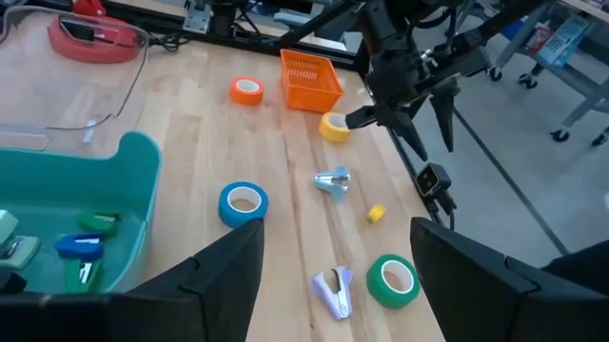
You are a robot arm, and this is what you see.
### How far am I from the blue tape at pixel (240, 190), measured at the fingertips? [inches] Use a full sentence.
The Euclidean distance from the gripper fingertips to the blue tape at pixel (240, 190) is 12.0 inches.

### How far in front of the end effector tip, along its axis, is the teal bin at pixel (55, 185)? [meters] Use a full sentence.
To be level with the teal bin at pixel (55, 185), the gripper must still advance 0.197 meters.

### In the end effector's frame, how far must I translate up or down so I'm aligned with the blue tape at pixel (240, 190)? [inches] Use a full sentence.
The up/down move of the end effector in its own frame that lines it up with the blue tape at pixel (240, 190) is 4.0 inches down.

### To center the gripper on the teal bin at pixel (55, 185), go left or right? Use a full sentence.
The side of the gripper that the teal bin at pixel (55, 185) is on is the left.

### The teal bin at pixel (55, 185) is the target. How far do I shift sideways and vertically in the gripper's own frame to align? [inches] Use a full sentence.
To line the gripper up with the teal bin at pixel (55, 185) in its own frame, it should move 10.7 inches left and 2.5 inches down.

